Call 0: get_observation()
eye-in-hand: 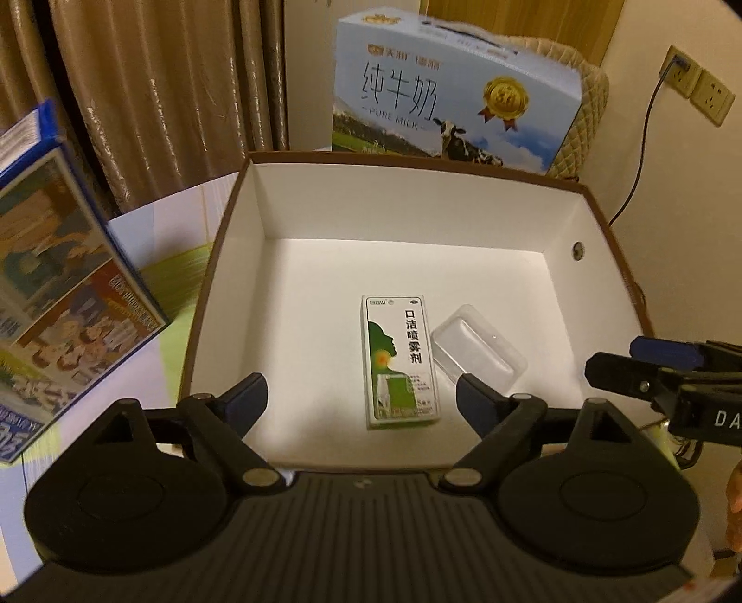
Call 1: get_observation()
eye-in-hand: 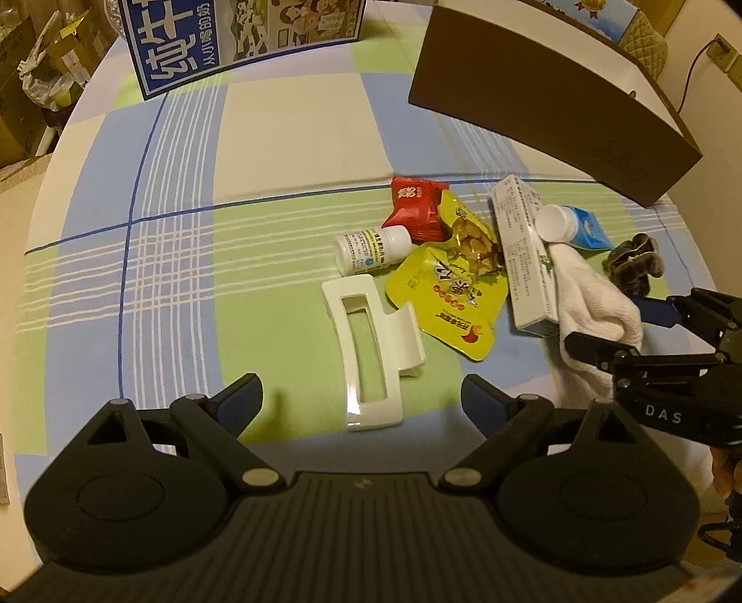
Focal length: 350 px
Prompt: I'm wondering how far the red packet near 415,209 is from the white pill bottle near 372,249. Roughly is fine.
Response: Around 5 centimetres.

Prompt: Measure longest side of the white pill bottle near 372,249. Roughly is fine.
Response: Around 5 centimetres, longest side.

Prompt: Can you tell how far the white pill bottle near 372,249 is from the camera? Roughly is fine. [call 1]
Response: Roughly 22 centimetres from the viewpoint.

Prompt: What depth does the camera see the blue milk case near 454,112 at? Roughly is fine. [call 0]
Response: The camera is 33 centimetres from the blue milk case near 454,112.

